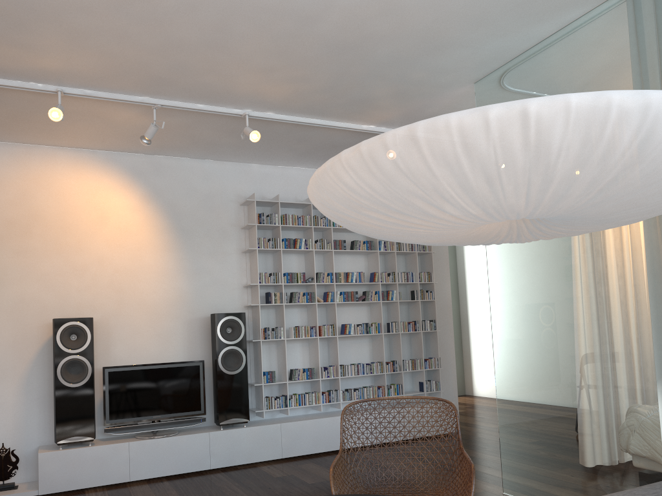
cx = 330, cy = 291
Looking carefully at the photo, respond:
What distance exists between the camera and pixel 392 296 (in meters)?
5.88

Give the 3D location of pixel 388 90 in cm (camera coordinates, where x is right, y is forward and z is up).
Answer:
(41, 401, 141)

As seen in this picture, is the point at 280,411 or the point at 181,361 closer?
the point at 181,361

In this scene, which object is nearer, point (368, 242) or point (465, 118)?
point (465, 118)

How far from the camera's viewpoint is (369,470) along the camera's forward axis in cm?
329

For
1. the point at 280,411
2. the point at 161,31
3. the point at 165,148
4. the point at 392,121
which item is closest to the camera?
the point at 161,31

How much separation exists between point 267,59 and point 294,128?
1.20 m

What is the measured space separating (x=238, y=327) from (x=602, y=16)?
3504 mm

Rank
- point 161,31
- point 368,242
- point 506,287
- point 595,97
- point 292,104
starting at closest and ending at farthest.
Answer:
1. point 595,97
2. point 161,31
3. point 506,287
4. point 292,104
5. point 368,242

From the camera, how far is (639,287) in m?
2.86

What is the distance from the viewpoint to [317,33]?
10.5 ft

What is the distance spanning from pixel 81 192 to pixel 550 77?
375 cm

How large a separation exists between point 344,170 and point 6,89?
3.09 meters

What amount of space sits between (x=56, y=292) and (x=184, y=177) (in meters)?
1.51

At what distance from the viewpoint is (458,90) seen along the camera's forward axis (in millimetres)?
4077

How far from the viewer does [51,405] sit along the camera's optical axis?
4.63 meters

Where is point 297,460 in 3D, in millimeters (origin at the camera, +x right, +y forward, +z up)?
(-299, 5043, -1500)

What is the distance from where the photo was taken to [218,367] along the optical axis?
4.92m

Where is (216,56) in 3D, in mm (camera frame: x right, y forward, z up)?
(-679, 3402, 1397)

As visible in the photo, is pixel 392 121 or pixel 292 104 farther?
pixel 392 121

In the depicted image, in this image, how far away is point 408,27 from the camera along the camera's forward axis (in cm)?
318

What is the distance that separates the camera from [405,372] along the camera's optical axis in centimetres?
611

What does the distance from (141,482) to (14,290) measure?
185 cm
